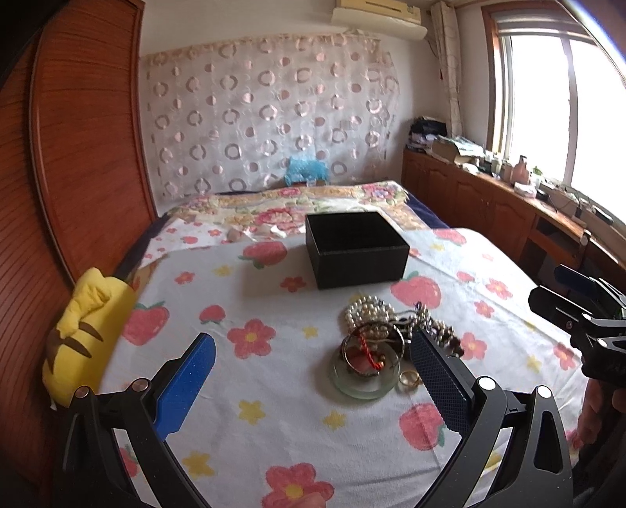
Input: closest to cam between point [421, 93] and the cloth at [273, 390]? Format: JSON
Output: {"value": "cloth at [273, 390]"}
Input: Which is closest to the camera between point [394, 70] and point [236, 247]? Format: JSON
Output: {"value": "point [236, 247]"}
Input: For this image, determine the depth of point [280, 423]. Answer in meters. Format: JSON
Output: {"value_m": 0.18}
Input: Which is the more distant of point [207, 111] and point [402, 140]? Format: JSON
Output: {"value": "point [402, 140]"}
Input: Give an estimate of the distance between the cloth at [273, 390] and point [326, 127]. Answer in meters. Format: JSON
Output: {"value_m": 2.16}
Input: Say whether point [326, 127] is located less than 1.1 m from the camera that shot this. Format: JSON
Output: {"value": false}
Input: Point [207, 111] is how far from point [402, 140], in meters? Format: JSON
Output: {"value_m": 1.82}
